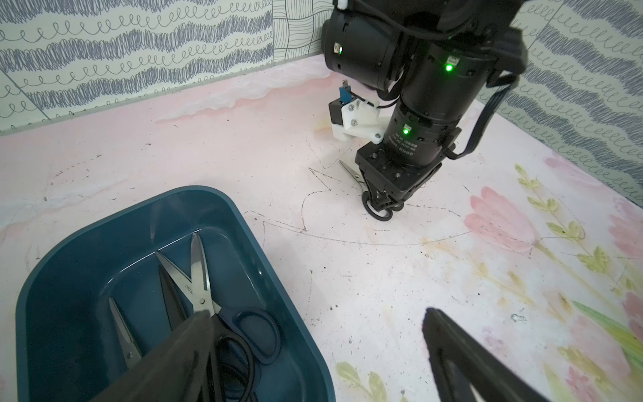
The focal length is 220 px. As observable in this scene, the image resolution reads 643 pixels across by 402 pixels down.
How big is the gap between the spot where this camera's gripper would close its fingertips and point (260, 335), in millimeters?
162

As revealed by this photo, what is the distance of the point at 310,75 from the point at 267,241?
360 mm

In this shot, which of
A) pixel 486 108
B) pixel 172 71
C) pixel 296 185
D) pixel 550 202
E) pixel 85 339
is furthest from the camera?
pixel 172 71

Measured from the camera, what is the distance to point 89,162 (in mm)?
309

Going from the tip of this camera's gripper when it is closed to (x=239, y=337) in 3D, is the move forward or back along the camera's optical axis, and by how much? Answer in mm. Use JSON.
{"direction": "forward", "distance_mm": 107}

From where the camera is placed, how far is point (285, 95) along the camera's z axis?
0.435 meters

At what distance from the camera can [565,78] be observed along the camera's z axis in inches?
17.58

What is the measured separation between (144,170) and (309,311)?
283 millimetres

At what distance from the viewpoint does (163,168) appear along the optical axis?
0.316 m

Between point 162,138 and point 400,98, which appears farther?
point 162,138

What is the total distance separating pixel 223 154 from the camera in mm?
342

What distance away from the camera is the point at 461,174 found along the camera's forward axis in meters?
0.380

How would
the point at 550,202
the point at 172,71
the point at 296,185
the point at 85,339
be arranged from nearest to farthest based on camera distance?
the point at 85,339, the point at 296,185, the point at 550,202, the point at 172,71

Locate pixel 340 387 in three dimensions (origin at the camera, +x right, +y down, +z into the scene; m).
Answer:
(0.021, 0.168, 0.211)

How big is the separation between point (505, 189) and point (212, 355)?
0.459 metres

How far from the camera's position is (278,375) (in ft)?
0.685

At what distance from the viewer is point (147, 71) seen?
15.43 inches

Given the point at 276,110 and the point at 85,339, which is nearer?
the point at 85,339

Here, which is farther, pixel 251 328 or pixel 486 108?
pixel 251 328

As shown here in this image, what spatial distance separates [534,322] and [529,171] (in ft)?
0.857

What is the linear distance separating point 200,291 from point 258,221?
0.097m

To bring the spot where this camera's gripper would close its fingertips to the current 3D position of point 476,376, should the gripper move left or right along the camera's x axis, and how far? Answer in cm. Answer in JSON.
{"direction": "right", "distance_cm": 4.7}

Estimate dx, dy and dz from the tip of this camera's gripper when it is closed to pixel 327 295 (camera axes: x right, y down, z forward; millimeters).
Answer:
(11, 54, 157)

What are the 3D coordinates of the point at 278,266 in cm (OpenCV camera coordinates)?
(-4.6, 7.7, 26.3)

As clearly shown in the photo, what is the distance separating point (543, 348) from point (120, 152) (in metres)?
0.580

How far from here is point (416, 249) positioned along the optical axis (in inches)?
11.59

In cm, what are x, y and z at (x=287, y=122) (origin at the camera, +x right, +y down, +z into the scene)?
(-5.3, -12.2, 39.8)
